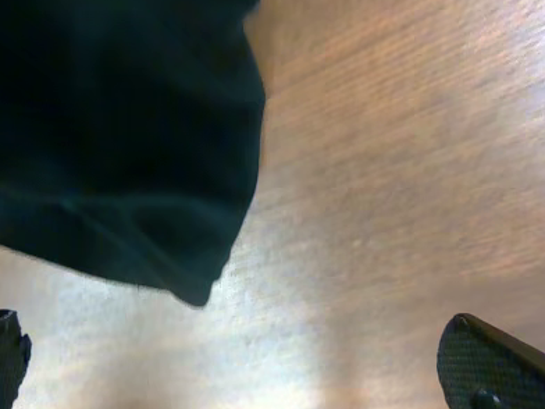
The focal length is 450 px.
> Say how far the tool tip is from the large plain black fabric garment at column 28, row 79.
107 millimetres
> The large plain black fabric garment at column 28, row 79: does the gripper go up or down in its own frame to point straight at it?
up
